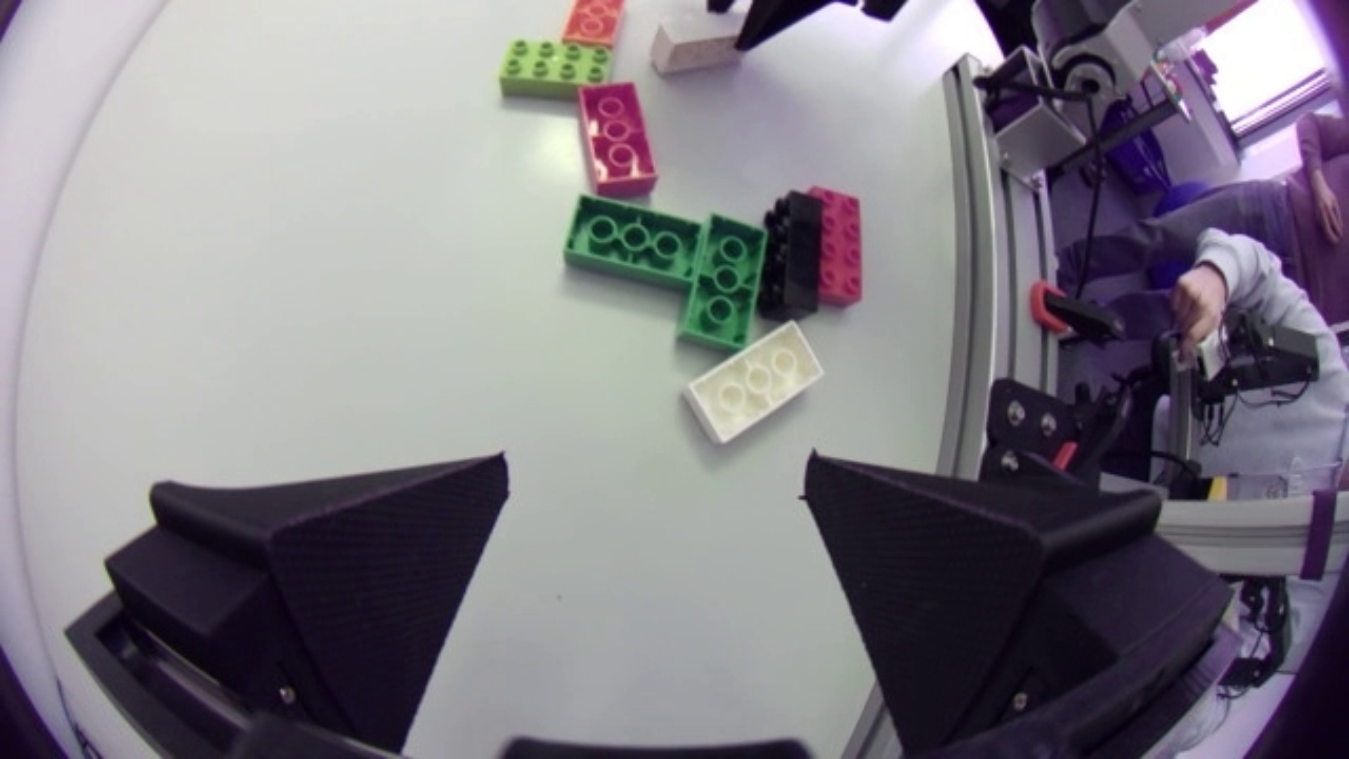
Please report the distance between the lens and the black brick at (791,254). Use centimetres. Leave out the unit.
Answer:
22.6
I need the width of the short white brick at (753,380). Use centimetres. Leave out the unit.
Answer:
3.3
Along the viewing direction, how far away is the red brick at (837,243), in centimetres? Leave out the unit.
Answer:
24.5
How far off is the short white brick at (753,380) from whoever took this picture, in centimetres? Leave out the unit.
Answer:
22.6
